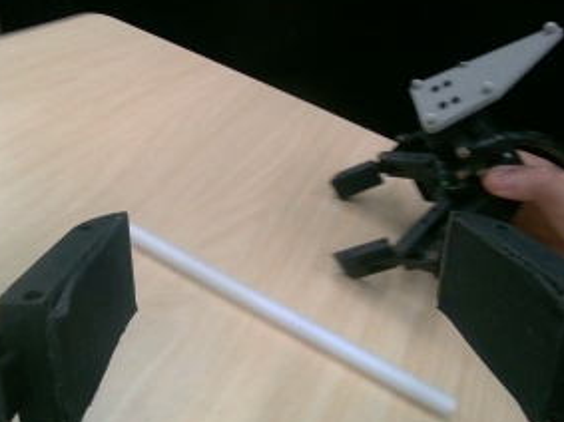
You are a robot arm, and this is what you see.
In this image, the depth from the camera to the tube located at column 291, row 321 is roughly 27.2 cm.
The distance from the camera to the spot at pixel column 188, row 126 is 40.3 cm.
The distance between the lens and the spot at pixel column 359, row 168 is 35.9 cm.
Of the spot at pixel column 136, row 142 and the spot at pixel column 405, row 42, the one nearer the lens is the spot at pixel column 136, row 142.
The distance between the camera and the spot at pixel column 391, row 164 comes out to 34.5 cm.
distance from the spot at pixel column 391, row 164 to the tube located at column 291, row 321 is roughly 15.1 cm
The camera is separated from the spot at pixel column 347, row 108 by 128.2 cm.
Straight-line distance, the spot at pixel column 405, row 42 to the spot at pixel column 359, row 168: 88.3 cm.
